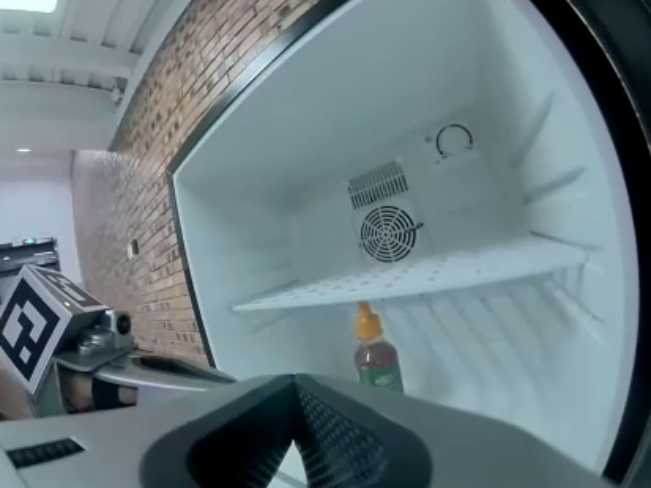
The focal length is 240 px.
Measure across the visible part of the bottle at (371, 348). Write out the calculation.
Physical size ≈ 4.6 cm
Edges: (355, 351), (393, 345)
Size in the image = sqrt((393 - 355)^2 + (351 - 345)^2) = 38 px
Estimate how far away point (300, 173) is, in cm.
37.5
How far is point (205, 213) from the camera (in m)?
0.32
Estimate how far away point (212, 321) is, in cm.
29.8
